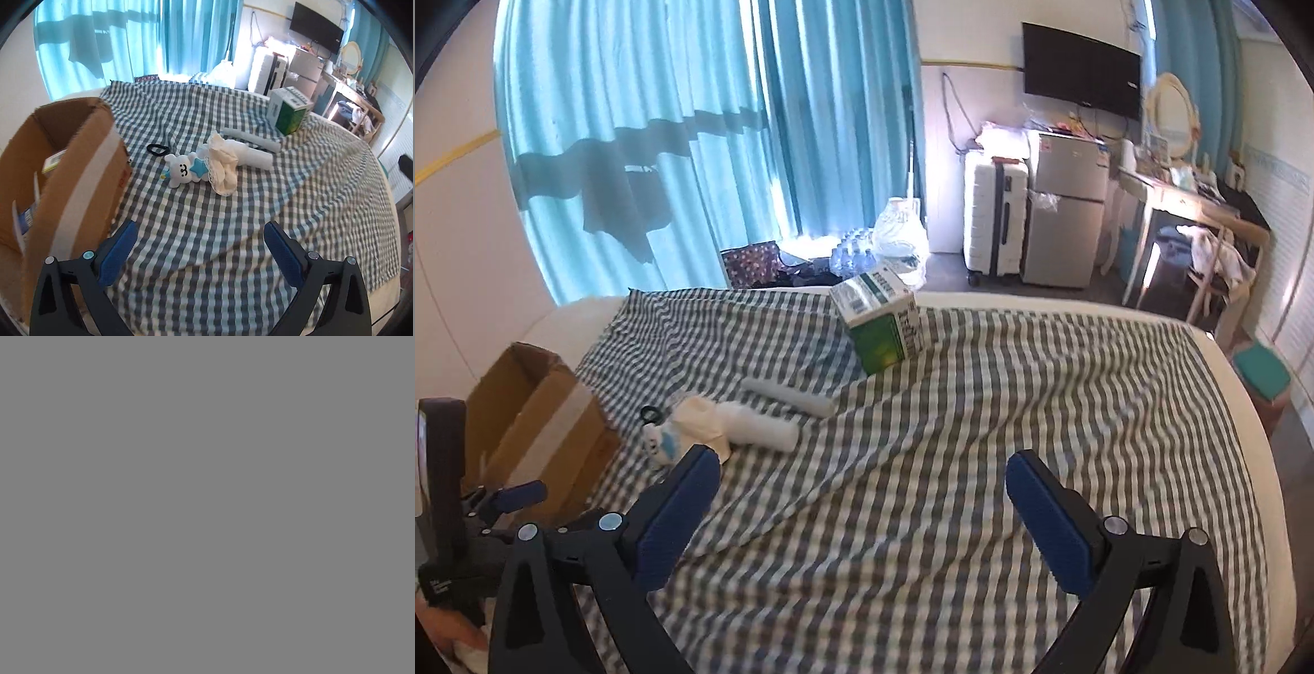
**The white plush toy @ (186, 169) is how far from the camera? Tell me briefly.**
Depth: 23.9 centimetres.

**Tell me how far into the scene the grey tube @ (252, 139) sits, measured from the camera. Answer in a sentence.**
It's about 30.9 centimetres away.

**Going by depth from the camera, is the open cardboard box @ (65, 165) the nearer one relative to pixel (108, 67)? Return a boolean.**
true

**depth check: the white roll @ (254, 154) beyond the checked cloth @ (206, 232)? Return a boolean.**
true

